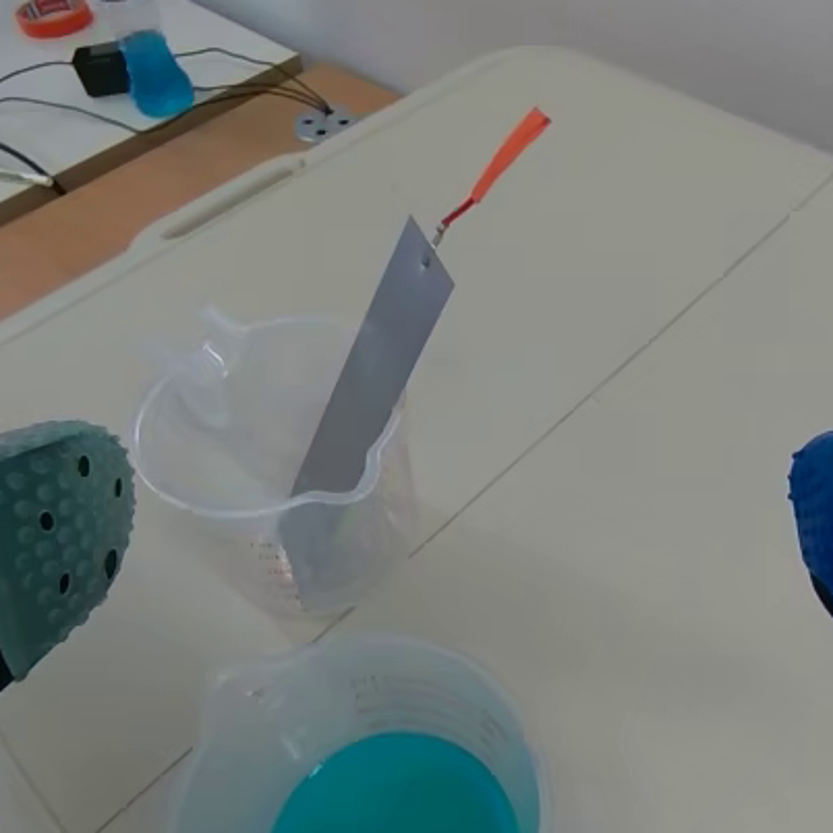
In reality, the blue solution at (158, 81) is 0.059 m wide.
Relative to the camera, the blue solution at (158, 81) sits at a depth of 0.948 m.
